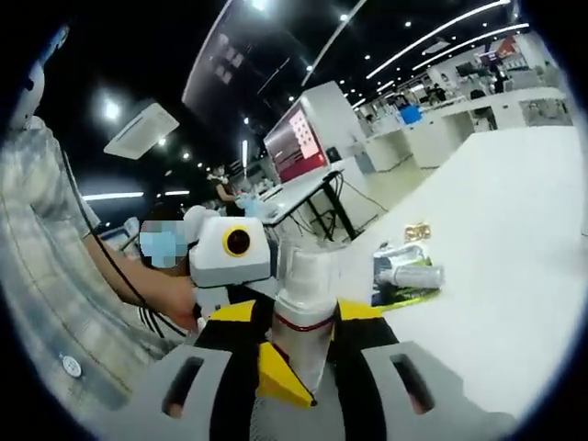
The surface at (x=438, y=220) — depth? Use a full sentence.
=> From the lens, the surface at (x=438, y=220) is about 35.7 centimeters away.
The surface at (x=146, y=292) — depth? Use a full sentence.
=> From the lens, the surface at (x=146, y=292) is about 17.3 centimeters away.
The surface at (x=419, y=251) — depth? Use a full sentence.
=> From the lens, the surface at (x=419, y=251) is about 32.2 centimeters away.
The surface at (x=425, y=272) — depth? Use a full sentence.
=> From the lens, the surface at (x=425, y=272) is about 23.8 centimeters away.
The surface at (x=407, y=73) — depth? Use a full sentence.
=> From the lens, the surface at (x=407, y=73) is about 364.2 centimeters away.
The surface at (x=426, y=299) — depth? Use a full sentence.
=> From the lens, the surface at (x=426, y=299) is about 22.5 centimeters away.
